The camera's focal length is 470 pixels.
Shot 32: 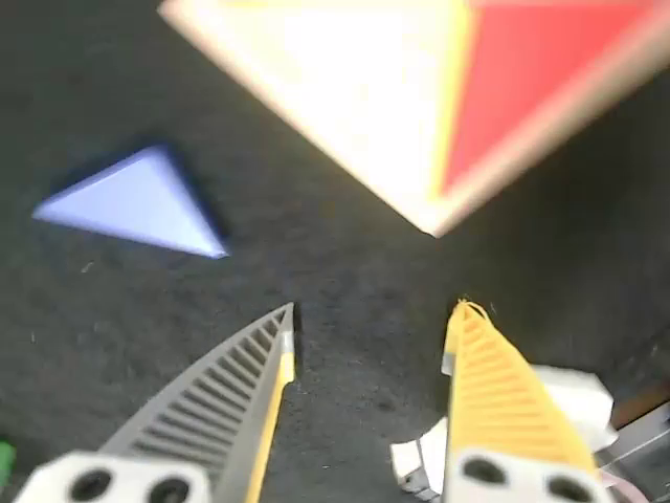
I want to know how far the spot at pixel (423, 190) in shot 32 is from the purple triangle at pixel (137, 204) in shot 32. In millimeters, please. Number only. 103
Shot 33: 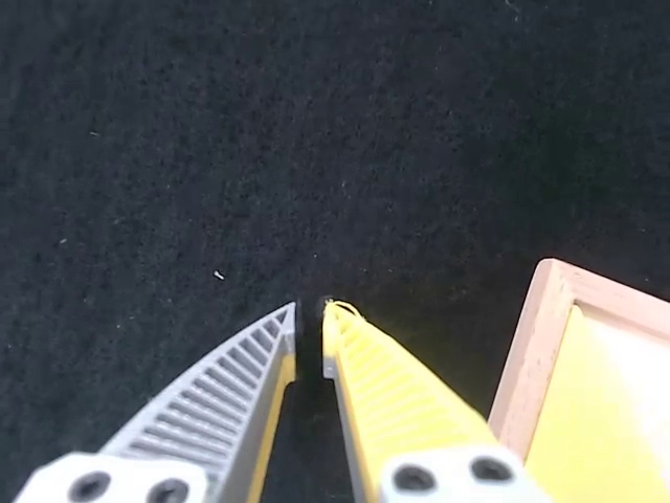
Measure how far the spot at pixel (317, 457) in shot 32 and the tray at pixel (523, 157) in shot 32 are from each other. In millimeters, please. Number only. 194
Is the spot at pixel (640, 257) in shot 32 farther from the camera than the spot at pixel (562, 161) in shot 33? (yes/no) yes
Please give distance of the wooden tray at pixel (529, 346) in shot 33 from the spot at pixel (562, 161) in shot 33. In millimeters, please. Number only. 60
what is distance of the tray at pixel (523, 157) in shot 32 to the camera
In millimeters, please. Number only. 177
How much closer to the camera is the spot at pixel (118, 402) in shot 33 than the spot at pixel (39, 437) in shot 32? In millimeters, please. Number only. 103
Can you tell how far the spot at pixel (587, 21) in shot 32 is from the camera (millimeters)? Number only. 149
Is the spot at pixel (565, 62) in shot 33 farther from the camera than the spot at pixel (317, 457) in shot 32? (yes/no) no
